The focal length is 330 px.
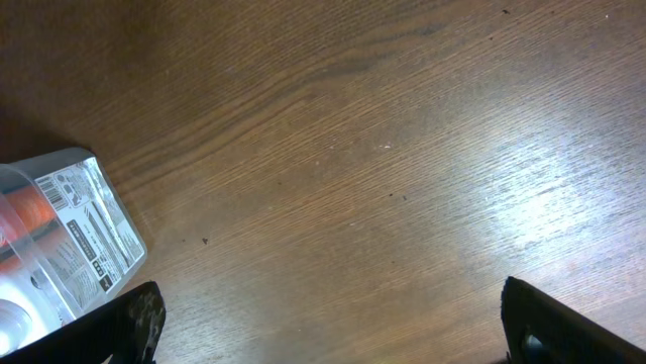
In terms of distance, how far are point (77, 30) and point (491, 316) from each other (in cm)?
41.8

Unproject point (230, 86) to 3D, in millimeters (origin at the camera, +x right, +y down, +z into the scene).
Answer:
(-67, -70, 245)

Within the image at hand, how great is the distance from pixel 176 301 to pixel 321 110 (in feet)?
0.754

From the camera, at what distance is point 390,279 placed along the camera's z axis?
29.6cm

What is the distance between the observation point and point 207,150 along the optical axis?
262 mm

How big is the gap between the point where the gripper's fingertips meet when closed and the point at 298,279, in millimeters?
214

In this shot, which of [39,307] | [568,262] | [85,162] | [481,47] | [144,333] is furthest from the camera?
[568,262]

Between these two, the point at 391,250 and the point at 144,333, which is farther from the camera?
the point at 391,250

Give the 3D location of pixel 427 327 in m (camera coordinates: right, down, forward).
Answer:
(0.103, 0.140, 0.313)

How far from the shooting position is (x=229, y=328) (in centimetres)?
32.3

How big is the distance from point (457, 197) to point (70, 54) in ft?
1.045

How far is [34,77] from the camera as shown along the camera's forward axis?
248 mm

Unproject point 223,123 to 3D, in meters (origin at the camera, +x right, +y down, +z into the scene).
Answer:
(-0.075, -0.044, 0.254)

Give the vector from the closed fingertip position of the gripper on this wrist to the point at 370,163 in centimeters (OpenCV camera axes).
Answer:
(4.1, -4.9, 16.6)

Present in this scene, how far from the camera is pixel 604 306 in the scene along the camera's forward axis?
0.973 feet

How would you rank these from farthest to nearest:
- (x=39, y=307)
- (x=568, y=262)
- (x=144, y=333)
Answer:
(x=568, y=262) > (x=39, y=307) > (x=144, y=333)

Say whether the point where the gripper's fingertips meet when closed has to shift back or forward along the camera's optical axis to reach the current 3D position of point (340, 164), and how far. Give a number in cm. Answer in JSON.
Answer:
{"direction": "forward", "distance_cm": 16.7}

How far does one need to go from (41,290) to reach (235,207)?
0.134 m

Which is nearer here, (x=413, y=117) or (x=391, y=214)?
(x=413, y=117)

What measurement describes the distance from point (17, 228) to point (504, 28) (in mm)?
330

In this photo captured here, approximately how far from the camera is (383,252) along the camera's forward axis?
0.941 ft

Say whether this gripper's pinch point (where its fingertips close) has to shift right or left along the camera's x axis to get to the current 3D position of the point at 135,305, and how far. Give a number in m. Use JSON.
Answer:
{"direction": "left", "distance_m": 0.046}

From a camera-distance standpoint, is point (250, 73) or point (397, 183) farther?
point (397, 183)

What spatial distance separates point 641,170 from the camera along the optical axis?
253 mm

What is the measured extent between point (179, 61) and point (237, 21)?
0.053 m

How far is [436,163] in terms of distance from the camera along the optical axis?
0.848ft

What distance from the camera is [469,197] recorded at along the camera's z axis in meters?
0.267
